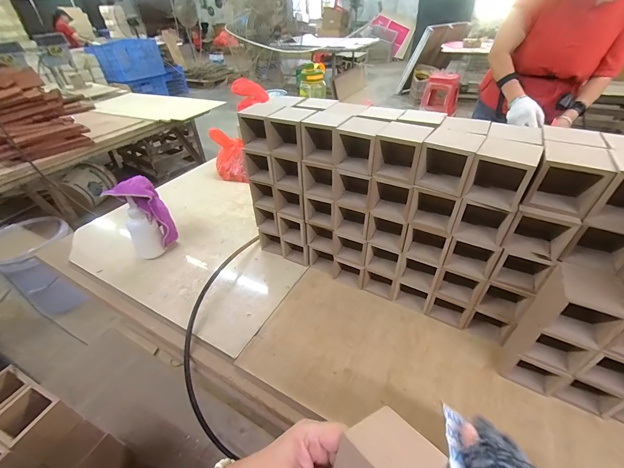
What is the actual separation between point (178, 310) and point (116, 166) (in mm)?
2287

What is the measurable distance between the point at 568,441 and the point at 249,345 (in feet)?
1.447

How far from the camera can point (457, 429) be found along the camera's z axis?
270 mm

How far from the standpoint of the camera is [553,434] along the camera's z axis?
365mm

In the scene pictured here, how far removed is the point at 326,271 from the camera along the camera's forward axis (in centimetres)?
60.4

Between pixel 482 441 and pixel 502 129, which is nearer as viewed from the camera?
pixel 482 441

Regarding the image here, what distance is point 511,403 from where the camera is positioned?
0.399m

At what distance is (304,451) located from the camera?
0.239 m

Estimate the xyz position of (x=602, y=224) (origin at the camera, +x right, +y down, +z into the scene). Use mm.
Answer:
(323, -11, 324)

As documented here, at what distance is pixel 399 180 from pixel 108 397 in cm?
81.0

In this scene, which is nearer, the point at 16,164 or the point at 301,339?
the point at 301,339

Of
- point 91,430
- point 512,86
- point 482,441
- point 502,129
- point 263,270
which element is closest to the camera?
point 482,441

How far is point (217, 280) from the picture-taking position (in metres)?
0.588

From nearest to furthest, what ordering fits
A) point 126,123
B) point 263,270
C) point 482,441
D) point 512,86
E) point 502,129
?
point 482,441 → point 502,129 → point 263,270 → point 512,86 → point 126,123

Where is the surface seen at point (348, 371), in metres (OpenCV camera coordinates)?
(0.056, 0.210, 0.443)

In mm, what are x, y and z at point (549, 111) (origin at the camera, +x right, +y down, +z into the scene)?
(913, -472, 1115)

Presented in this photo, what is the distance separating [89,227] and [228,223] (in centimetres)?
33.7

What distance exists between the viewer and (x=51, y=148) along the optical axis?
3.702ft

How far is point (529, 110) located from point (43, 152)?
70.34 inches

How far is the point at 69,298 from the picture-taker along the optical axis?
1357 millimetres

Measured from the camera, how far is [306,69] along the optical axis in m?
1.074

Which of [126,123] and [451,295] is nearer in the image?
[451,295]

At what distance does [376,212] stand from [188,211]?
552mm
